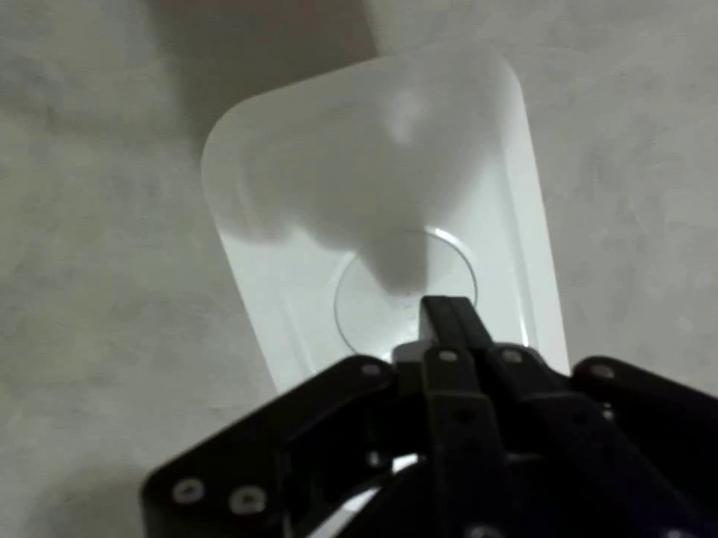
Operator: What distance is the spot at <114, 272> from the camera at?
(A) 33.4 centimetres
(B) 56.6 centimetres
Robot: A
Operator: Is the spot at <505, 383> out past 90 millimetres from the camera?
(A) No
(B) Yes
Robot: B
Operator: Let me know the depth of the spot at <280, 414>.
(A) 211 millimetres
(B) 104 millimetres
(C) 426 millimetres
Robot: B
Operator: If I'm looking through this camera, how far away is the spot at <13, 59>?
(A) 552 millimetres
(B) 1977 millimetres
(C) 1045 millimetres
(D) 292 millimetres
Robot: D
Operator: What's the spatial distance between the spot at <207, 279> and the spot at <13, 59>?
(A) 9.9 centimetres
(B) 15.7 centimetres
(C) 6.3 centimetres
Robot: B
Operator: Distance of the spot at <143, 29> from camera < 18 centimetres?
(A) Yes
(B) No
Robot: B
